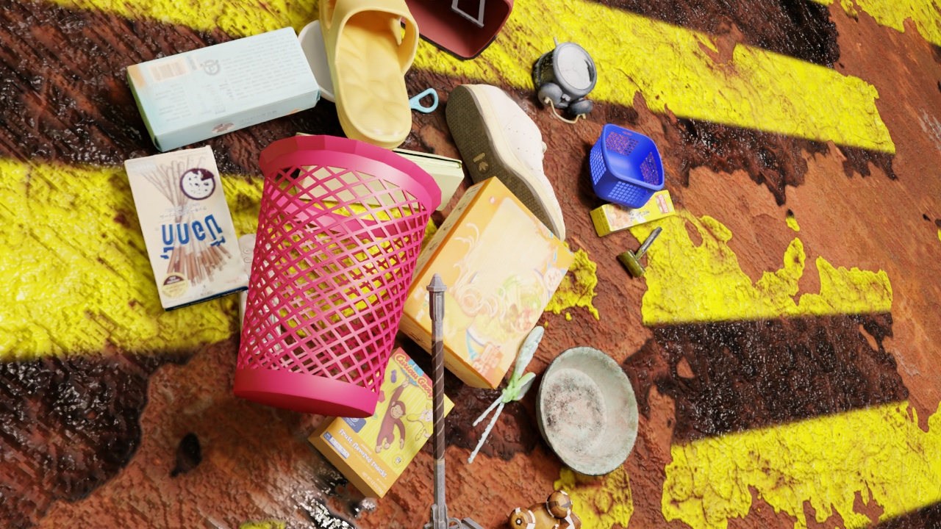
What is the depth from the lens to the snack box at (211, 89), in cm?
69.4
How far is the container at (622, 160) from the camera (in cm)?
96.7
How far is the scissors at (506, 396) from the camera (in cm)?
75.6
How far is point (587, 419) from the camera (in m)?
0.827
